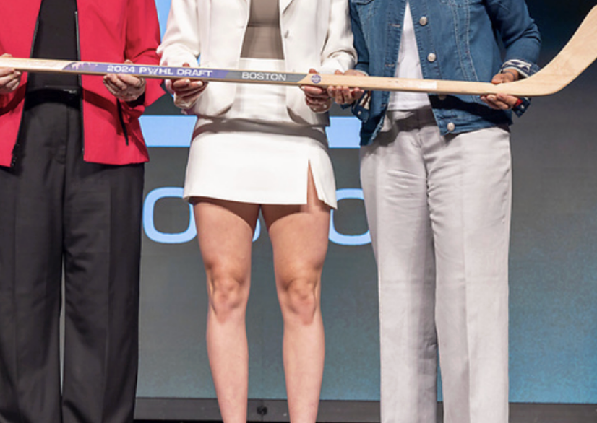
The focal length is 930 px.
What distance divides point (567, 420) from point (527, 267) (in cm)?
67

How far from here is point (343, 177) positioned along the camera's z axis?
421 centimetres

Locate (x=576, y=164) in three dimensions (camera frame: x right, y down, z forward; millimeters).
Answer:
(1224, -211, 4210)

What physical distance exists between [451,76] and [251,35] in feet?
1.73

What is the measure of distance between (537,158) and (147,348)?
193 cm

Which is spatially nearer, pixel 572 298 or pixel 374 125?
pixel 374 125

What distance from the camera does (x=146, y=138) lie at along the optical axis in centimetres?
416

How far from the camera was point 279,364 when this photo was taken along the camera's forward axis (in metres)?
4.14

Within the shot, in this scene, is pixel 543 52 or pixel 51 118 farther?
pixel 543 52

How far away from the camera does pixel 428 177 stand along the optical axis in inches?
94.0

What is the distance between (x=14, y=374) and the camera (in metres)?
2.37

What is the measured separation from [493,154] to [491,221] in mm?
166

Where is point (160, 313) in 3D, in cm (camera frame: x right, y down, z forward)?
(-62, 46, 418)

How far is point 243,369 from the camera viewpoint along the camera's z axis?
7.94 feet

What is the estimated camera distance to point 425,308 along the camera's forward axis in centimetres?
244

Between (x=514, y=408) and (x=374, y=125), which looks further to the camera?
(x=514, y=408)

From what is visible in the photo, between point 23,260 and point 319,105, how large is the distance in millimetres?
859

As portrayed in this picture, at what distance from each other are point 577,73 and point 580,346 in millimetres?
2119

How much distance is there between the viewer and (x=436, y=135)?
7.74ft

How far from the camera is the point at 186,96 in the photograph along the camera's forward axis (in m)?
2.34

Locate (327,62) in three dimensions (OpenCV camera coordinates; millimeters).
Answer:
(75, -392, 2451)
